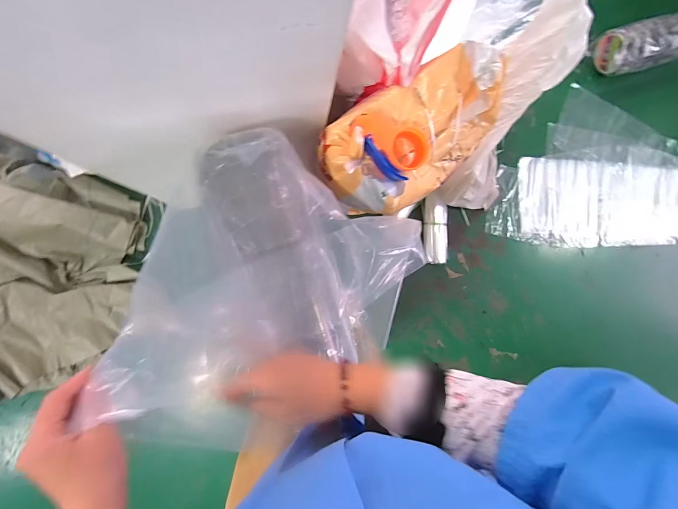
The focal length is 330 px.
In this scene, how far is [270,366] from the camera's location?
1.080ft

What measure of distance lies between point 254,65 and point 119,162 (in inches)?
12.66

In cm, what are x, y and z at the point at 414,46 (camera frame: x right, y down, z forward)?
(14.4, -39.6, 62.1)

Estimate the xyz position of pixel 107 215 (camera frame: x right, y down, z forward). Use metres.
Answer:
(-0.724, -0.121, 1.017)

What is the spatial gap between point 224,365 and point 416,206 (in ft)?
3.369

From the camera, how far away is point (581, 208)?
1.500 meters

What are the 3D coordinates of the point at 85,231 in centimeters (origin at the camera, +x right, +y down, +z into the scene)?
(-83.0, -7.4, 106.7)

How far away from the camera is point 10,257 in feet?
3.336

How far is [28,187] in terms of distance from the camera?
38.95 inches

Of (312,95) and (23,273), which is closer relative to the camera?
(312,95)

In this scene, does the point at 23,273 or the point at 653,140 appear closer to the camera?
the point at 23,273

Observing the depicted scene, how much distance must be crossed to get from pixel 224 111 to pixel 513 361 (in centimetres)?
143.2

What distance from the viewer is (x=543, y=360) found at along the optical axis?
1.399 metres

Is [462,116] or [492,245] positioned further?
[492,245]

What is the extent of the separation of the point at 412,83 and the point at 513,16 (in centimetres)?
106.5

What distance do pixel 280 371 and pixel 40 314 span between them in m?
1.176

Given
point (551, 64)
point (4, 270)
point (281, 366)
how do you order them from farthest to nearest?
point (4, 270) > point (551, 64) > point (281, 366)

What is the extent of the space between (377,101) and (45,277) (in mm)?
1163

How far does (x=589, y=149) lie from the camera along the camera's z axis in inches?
60.45

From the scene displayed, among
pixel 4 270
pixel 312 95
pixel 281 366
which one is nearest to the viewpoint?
pixel 281 366

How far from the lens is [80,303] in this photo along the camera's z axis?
1.067 metres

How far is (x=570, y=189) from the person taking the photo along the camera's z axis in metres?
1.500

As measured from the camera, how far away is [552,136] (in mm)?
1491
